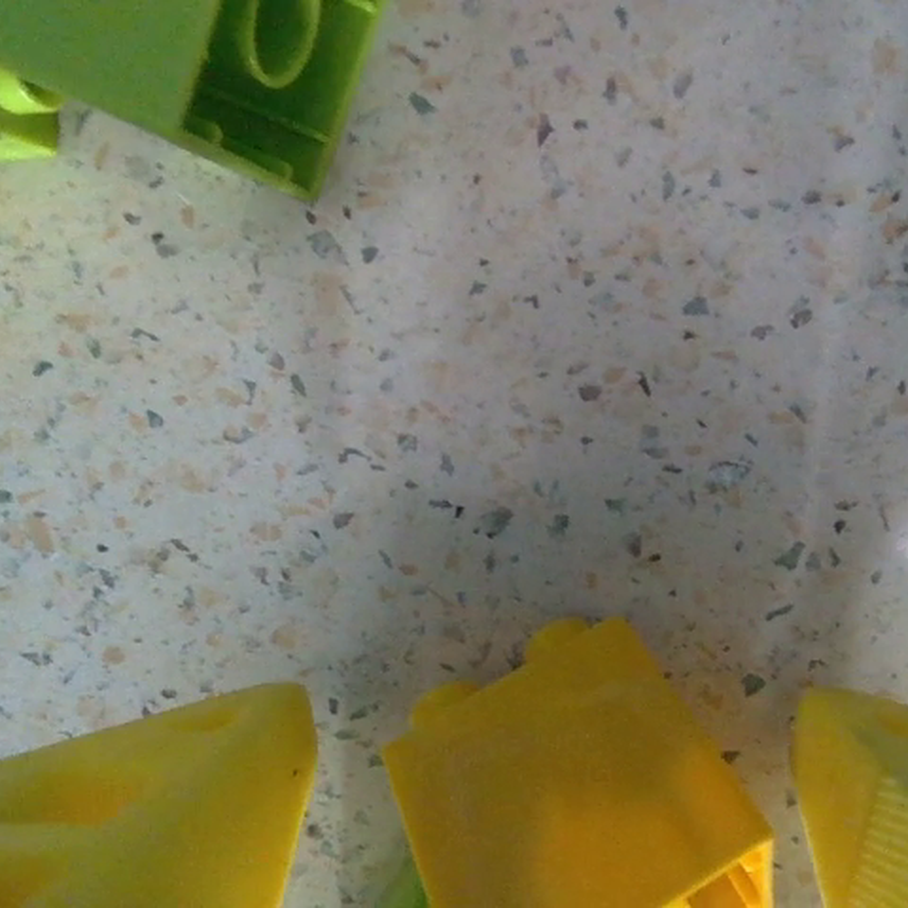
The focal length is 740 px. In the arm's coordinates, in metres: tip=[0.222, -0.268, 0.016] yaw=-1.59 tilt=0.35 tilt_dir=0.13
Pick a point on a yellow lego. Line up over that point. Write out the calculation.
Yellow lego: pixel (570, 804)
Where the gripper would land: (550, 723)
Gap right in the picture ~ 0.003 m
Gap up in the picture ~ 0.002 m
Picture right, in the arm's axes = (cos(yaw), sin(yaw)) = (cos(-1.59), sin(-1.59)) = (-0.019, -1.000)
Picture up, in the arm's axes = (-sin(yaw), cos(yaw)) = (1.000, -0.019)
Move = gap right * picture right + gap up * picture up = 0.003 * (-0.019, -1.000) + 0.002 * (1.000, -0.019) = (0.002, -0.003) m
Target = tip + move = (0.222, -0.268) + (0.002, -0.003) = (0.224, -0.271) m
Length of the move = sqrt(0.002**2 + (-0.003)**2) = 0.004 m
Lined up before moving (within 0.02 m)? 0.004 < 0.02, so yes
